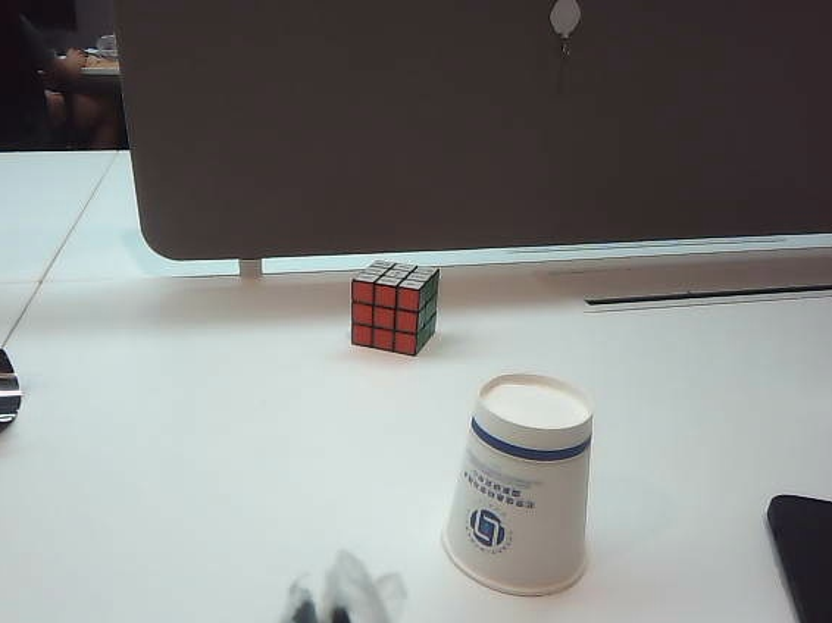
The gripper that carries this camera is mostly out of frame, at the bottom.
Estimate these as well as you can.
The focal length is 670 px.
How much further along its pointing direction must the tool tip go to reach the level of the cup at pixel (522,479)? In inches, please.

6.5 inches

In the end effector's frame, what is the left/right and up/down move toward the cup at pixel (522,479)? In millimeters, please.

Right: 68 millimeters / down: 110 millimeters

